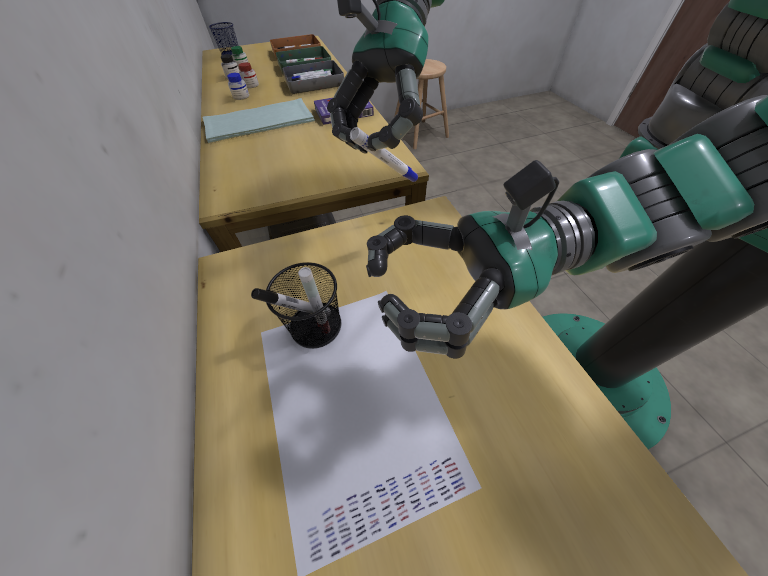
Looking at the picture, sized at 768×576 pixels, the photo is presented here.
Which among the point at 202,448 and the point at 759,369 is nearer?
the point at 202,448

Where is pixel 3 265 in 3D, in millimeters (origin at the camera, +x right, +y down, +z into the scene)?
(-271, -16, 213)

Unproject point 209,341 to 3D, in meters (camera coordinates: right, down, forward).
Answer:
(-0.268, 0.082, 0.460)

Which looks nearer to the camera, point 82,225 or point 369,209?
point 82,225

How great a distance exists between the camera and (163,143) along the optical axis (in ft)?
1.872

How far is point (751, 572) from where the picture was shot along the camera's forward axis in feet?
2.724

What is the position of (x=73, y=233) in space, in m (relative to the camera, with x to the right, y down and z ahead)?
(-0.296, -0.052, 0.285)

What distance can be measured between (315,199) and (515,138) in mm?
2189

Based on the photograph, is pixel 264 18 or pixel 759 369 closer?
pixel 759 369

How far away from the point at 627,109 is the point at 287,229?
8.628 feet

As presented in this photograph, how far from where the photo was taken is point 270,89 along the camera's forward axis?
104.2 cm

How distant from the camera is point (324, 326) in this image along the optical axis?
0.409m

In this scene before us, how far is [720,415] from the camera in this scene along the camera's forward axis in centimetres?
107.4

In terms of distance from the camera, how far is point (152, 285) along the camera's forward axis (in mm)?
391

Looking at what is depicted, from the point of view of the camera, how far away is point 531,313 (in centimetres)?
47.6

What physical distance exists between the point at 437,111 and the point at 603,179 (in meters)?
2.352

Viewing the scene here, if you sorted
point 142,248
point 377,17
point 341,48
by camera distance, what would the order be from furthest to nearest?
point 341,48 → point 142,248 → point 377,17

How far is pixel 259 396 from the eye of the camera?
408mm

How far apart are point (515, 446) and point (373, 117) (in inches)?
35.50

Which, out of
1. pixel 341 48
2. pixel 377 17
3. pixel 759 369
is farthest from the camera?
pixel 341 48

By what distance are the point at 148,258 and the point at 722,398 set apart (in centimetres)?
177.7

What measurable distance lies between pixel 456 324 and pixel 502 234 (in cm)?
8.5

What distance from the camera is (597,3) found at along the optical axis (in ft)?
7.249
